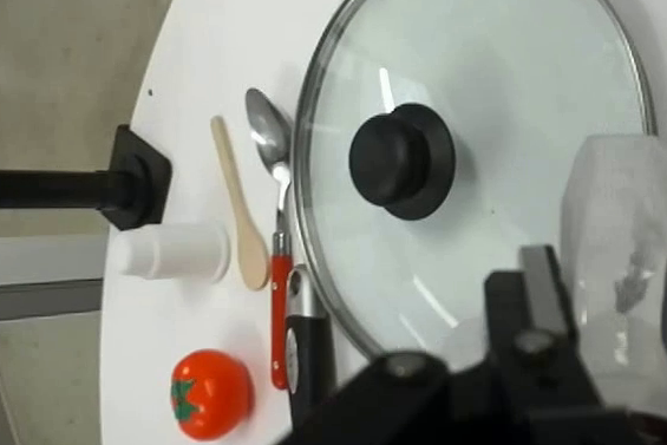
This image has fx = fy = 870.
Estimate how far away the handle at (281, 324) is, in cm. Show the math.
Real span ≈ 8.8 cm
Endpoints: (281, 254), (281, 388)
Apparent span = 388 - 254 = 134 px
Distance from the camera = focal length × real span / apparent span = 870 × 8.8 / 134 = 57.1 cm
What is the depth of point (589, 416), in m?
0.103
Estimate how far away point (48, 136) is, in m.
2.611
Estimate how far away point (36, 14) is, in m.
2.641
